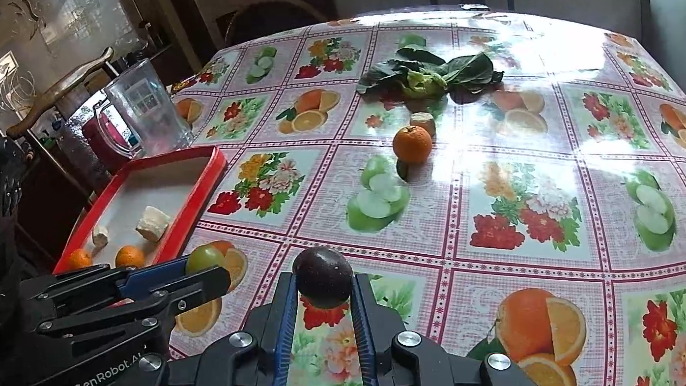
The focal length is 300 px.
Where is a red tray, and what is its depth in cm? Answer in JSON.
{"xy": [178, 181], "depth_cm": 35.2}
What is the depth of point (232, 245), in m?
0.26
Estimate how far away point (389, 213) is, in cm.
23.1
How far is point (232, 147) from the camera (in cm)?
37.4
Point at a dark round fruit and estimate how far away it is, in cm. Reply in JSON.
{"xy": [323, 272], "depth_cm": 12.0}
